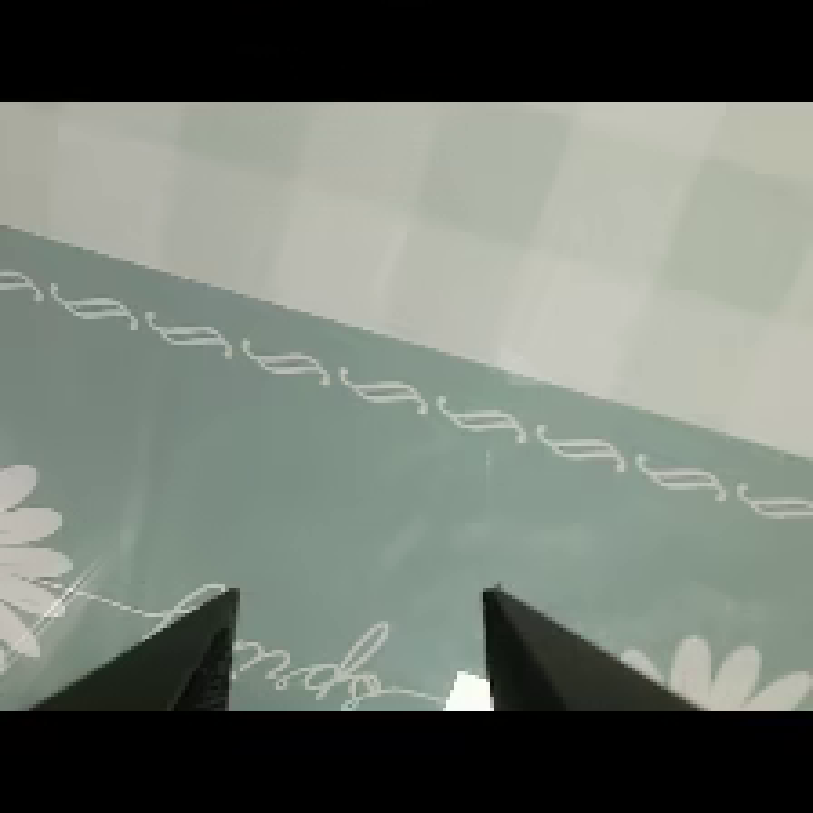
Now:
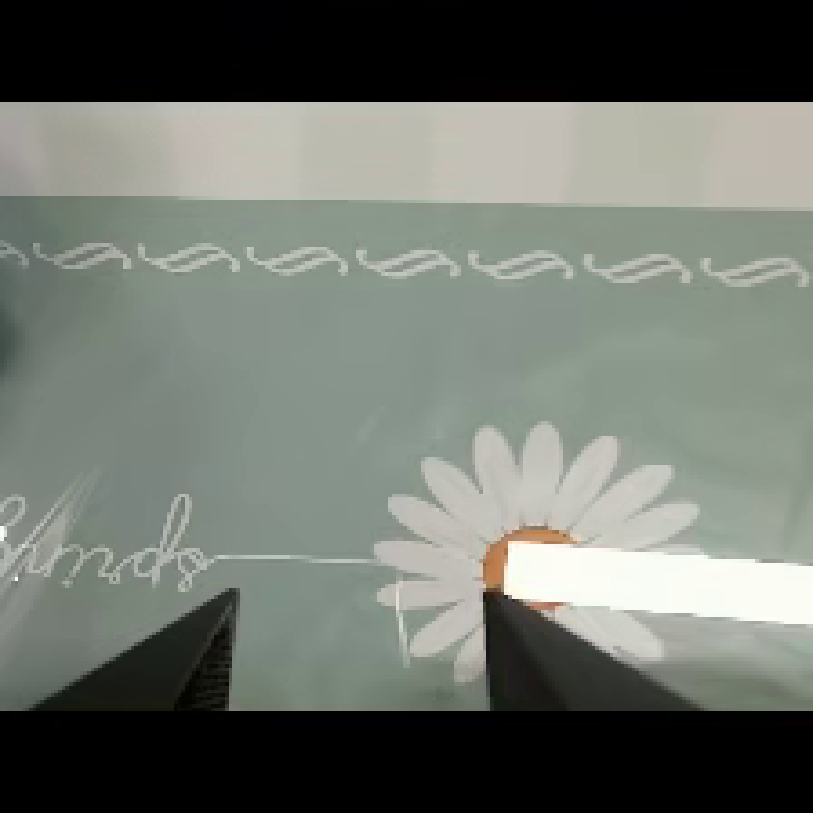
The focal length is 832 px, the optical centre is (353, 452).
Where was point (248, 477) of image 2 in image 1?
[454, 623]
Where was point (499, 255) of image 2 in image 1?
[767, 493]
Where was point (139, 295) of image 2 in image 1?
[420, 438]
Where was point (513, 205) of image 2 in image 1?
[796, 454]
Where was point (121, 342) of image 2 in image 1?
[385, 474]
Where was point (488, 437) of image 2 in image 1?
[696, 646]
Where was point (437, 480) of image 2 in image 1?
hidden
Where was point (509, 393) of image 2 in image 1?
[731, 613]
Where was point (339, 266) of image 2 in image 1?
[617, 463]
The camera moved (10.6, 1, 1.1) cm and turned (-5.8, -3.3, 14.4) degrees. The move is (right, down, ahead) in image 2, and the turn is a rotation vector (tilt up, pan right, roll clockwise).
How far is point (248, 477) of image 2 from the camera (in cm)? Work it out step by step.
Same point in image 1: (454, 623)
Lens distortion: small
Without the rotation = (454, 623) rotated by (5.8, 3.3, -14.4) degrees = (530, 503)
Parallax in x = 530 − 248 = 282 px
Pixels from centre = 530 − 353 = 177 px
Depth = (focal length × move right − pixels from centre × move ahead) / parallax = (832 × 10.6 − 177 × 1.1) / 282 = (8819.2 − 194.7) / 282 = 8624.5 / 282 = 30.6 cm
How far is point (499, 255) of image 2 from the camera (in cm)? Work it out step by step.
Same point in image 1: (767, 493)
Lens distortion: small
Without the rotation = (767, 493) rotated by (5.8, 3.3, -14.4) degrees = (817, 295)
Parallax in x = 817 − 499 = 318 px
Pixels from centre = 817 − 353 = 464 px
Depth = (focal length × move right − pixels from centre × move ahead) / parallax = (832 × 10.6 − 464 × 1.1) / 318 = (8819.2 − 510.4) / 318 = 8308.8 / 318 = 26.1 cm
